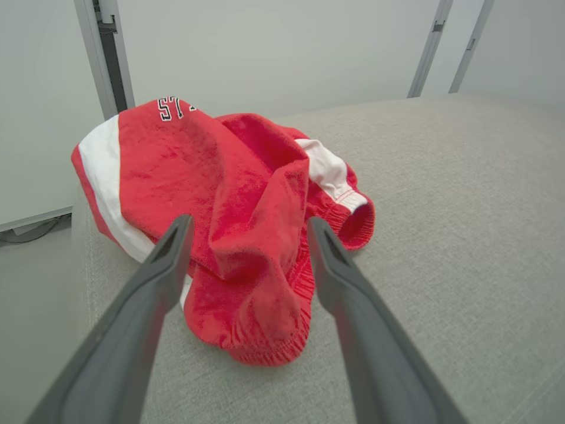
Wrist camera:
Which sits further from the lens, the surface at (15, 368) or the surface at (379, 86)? The surface at (379, 86) lies farther out.
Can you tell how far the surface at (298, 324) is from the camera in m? It's about 0.158 m away.
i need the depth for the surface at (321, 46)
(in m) That's 0.822 m.
